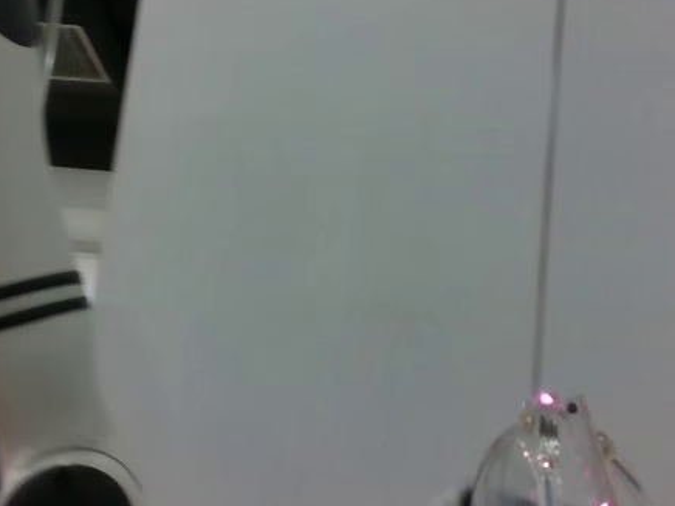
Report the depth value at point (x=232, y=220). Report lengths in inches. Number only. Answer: 31.2
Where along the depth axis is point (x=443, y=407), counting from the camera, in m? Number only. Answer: 0.756
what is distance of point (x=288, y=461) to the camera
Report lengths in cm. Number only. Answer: 75.4
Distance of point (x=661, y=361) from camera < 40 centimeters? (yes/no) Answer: no
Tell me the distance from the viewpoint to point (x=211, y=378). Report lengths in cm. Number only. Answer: 76.9
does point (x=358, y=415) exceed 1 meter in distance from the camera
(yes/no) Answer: no
